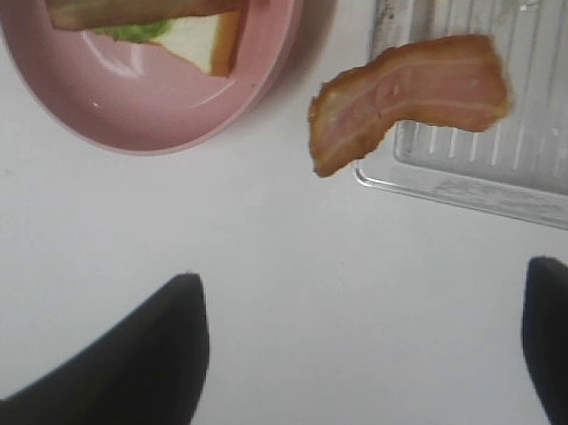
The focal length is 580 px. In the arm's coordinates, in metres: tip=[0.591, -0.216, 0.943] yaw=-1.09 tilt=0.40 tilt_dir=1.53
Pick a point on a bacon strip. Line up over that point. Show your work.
Bacon strip: pixel (440, 82)
Where the gripper would land: (474, 157)
Gap right in the image: about -0.017 m
Gap up in the image: about 0.039 m
Image right, in the arm's axes = (cos(yaw), sin(yaw)) = (cos(-1.09), sin(-1.09)) = (0.462, -0.887)
Image up, in the arm's axes = (-sin(yaw), cos(yaw)) = (0.887, 0.462)
Move = gap right * image right + gap up * image up = -0.017 * (0.462, -0.887) + 0.039 * (0.887, 0.462) = (0.027, 0.033) m
Target = tip + move = (0.591, -0.216) + (0.027, 0.033) = (0.618, -0.183) m
Distance to move = sqrt(0.027^2 + 0.033^2) = 0.043 m
Already lined up (within 0.02 m)? 0.043 >= 0.02, so no
